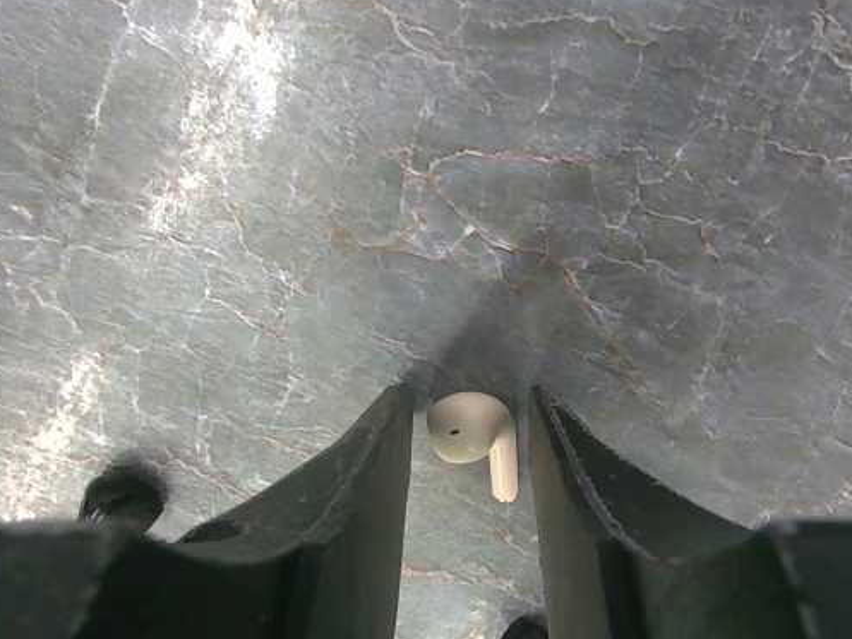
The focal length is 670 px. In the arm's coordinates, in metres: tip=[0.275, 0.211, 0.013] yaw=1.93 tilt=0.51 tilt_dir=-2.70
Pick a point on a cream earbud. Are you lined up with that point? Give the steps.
Cream earbud: pixel (472, 425)
Going straight down, the gripper lands at: (470, 404)
Error right in the picture ≈ 0.000 m
Error up in the picture ≈ -0.005 m
Picture right, in the arm's axes = (cos(yaw), sin(yaw)) = (cos(1.93), sin(1.93)) = (-0.352, 0.936)
Picture up, in the arm's axes = (-sin(yaw), cos(yaw)) = (-0.936, -0.352)
Move = error right · picture right + error up · picture up = 0.000 · (-0.352, 0.936) + (-0.005) · (-0.936, -0.352) = (0.005, 0.002) m
New position = tip + move = (0.275, 0.211) + (0.005, 0.002) = (0.280, 0.213) m
Length of the move = √(0.005² + 0.002²) = 0.005 m
Lined up (within 0.02 m)? 0.005 < 0.02, so yes
